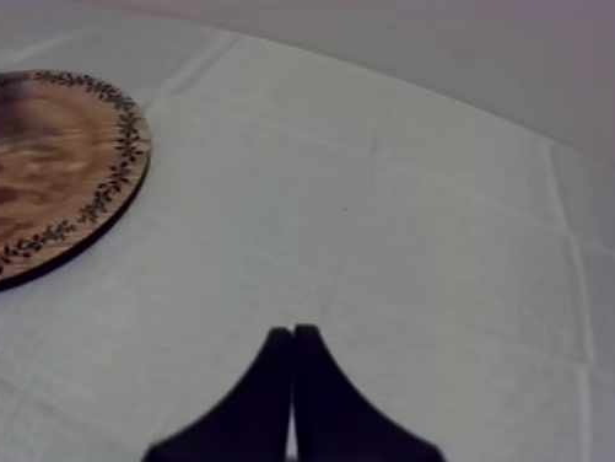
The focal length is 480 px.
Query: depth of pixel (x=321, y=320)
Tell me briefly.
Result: Close to 31.9 centimeters.
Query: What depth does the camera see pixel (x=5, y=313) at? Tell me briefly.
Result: Estimated at 26.0 centimeters.
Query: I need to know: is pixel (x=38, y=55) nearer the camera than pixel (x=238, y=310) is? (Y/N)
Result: N.
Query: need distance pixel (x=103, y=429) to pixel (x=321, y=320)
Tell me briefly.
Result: Approximately 15.9 centimeters.
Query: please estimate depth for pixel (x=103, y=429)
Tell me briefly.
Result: 23.1 centimeters.
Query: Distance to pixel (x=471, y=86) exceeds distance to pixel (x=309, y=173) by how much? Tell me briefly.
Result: It's 16.2 centimeters deeper.
